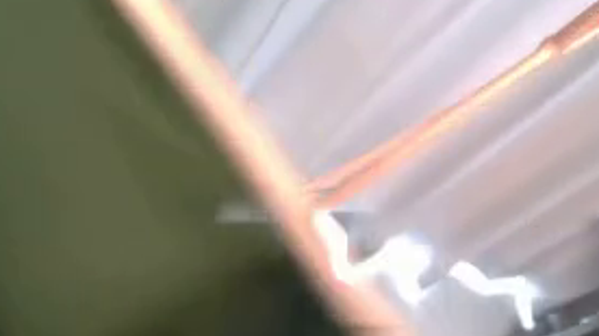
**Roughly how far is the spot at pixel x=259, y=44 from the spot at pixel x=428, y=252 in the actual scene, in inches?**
27.5 in

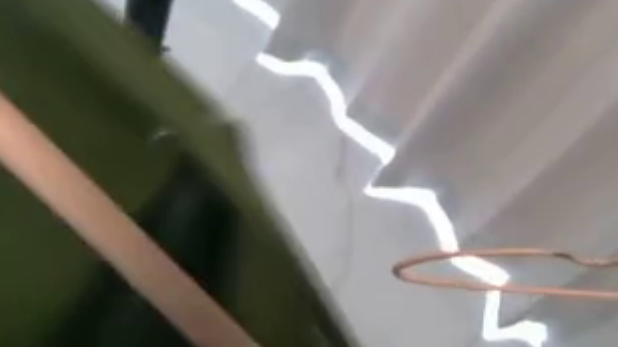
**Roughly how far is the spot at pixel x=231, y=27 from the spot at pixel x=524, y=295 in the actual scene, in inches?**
36.7 in

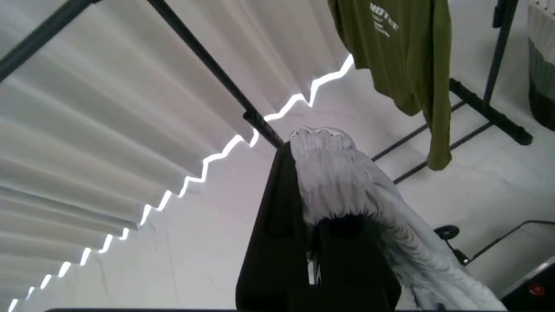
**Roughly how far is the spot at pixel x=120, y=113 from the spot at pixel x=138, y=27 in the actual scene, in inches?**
15.8 in

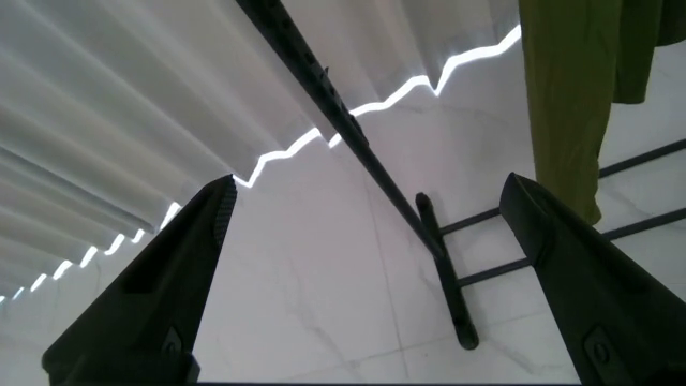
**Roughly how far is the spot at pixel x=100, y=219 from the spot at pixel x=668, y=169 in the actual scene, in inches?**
73.9 in

